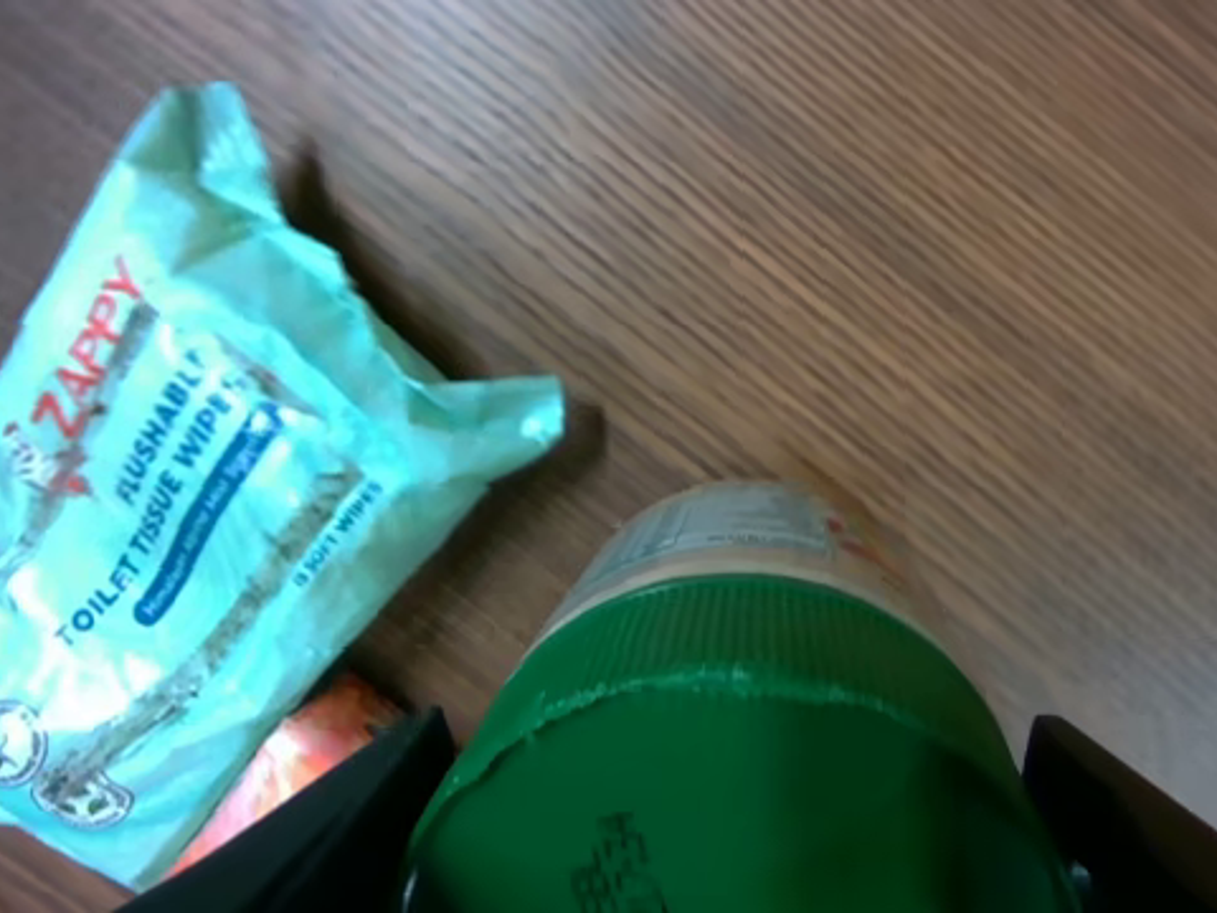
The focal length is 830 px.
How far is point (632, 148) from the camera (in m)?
0.143
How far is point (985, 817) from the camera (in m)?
0.070
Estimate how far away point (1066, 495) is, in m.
0.150
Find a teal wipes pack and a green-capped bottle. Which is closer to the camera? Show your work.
Teal wipes pack: pixel (150, 508), depth ≈ 12.8 cm
Green-capped bottle: pixel (744, 736), depth ≈ 6.8 cm
Compare the depths: 6.8 < 12.8
Answer: green-capped bottle
